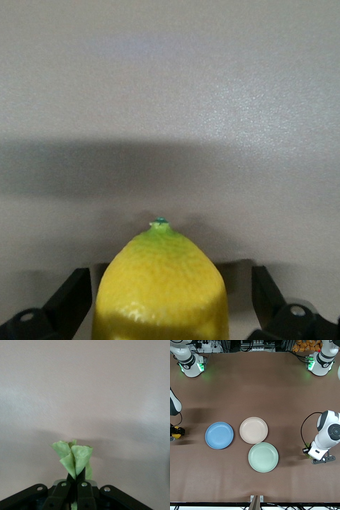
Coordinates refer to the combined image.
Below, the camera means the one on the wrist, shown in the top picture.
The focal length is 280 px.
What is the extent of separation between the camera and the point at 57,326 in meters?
0.116

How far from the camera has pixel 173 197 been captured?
14.7 cm

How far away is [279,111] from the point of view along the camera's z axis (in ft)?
0.456

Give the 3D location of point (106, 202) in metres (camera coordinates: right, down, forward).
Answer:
(-0.034, 0.017, 0.149)

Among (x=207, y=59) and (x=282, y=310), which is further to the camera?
(x=207, y=59)

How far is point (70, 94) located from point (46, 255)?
8.7 centimetres

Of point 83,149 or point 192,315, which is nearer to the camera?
point 192,315

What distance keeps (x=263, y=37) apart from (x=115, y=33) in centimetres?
7.5

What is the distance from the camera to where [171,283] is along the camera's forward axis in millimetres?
108

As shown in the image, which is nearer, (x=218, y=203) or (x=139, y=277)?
(x=139, y=277)

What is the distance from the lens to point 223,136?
142 mm

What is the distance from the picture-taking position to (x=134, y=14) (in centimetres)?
13.9

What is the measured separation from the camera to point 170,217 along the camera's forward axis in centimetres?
14.8

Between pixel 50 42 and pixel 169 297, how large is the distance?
13.4cm

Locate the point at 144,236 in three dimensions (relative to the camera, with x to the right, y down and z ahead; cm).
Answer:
(-1.2, 3.1, 12.8)

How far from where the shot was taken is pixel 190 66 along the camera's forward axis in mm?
139

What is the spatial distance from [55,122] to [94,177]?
35 millimetres
